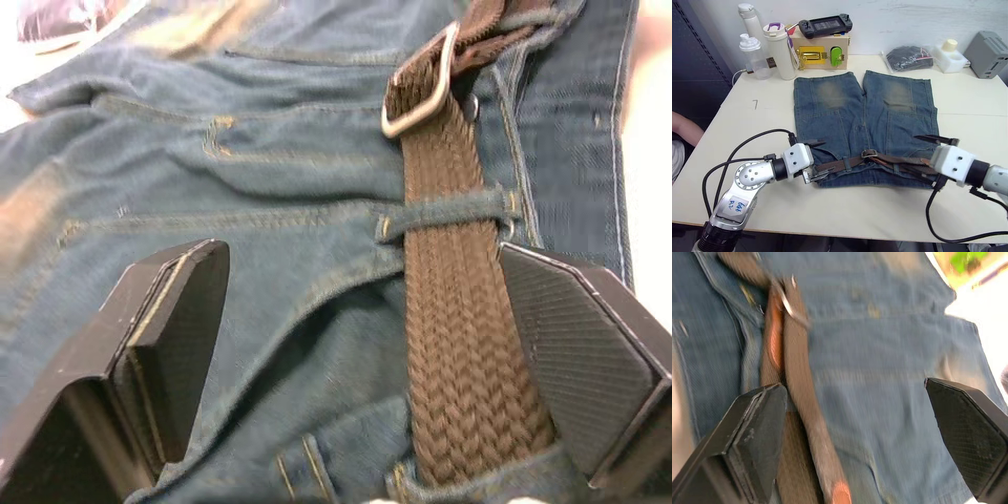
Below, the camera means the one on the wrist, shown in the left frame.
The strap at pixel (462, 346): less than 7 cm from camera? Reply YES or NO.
NO
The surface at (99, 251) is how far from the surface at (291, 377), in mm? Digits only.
159
